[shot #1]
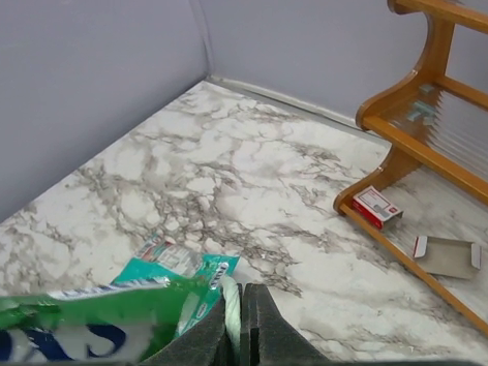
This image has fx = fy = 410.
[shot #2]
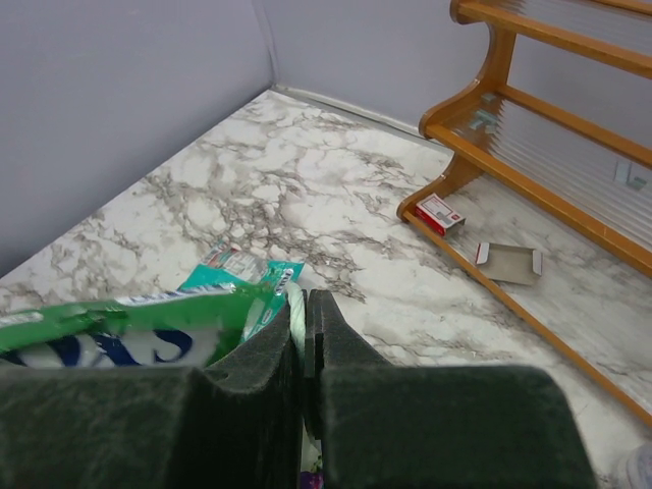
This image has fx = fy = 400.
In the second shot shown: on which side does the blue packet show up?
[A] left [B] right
A
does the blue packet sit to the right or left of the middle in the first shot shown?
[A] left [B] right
A
